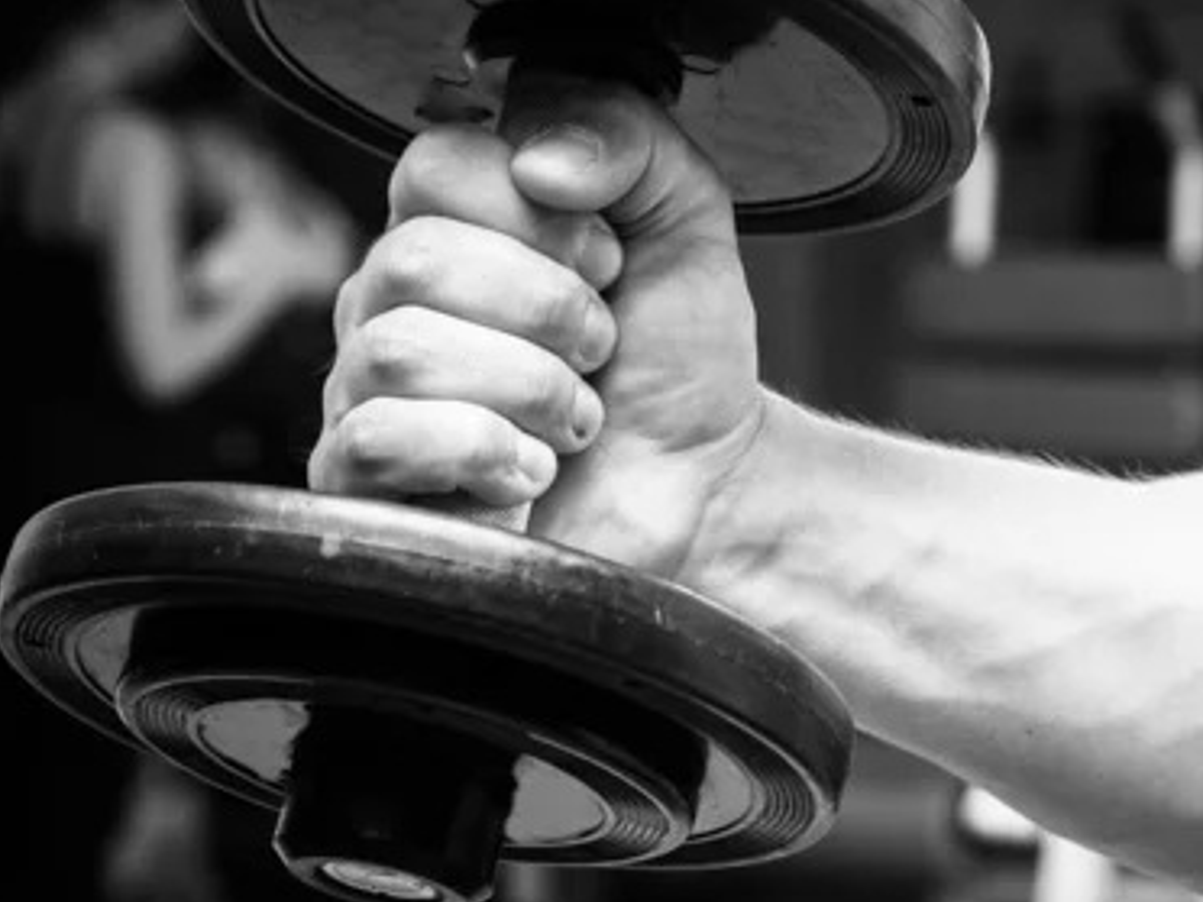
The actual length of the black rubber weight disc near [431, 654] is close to 187 millimetres.
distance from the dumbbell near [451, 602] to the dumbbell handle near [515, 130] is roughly 143 millimetres
